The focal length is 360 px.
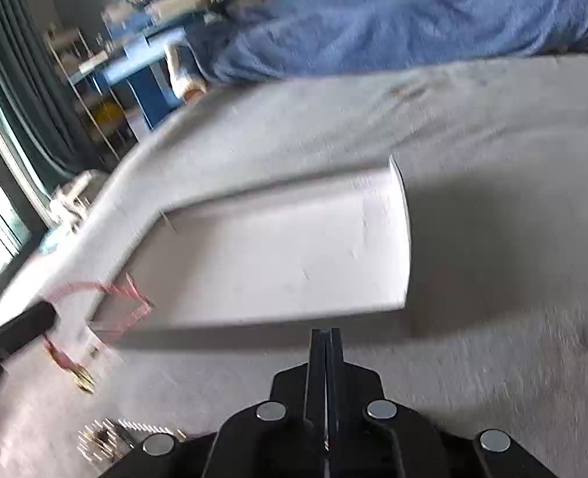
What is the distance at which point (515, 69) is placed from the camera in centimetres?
57.5

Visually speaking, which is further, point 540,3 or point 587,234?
point 540,3

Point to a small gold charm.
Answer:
(82, 380)

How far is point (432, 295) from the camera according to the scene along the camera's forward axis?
242 mm

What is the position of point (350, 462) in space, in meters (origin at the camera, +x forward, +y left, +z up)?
(0.065, -0.011, -0.048)

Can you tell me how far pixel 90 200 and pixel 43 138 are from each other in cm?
60.7

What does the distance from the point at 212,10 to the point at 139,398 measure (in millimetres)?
1502

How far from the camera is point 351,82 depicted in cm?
76.4

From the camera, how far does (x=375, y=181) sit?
353mm

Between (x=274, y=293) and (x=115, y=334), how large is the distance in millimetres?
151

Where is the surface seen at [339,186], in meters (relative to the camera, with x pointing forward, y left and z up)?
(0.367, -0.047, 0.055)

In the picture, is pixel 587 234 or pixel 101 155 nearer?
pixel 587 234

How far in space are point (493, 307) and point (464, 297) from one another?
2.3 centimetres

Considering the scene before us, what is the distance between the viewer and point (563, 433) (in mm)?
129

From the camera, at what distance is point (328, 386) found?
9.2 cm

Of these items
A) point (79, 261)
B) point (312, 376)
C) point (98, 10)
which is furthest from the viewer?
point (98, 10)

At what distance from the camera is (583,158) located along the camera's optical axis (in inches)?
11.64

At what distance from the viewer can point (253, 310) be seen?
0.290 meters
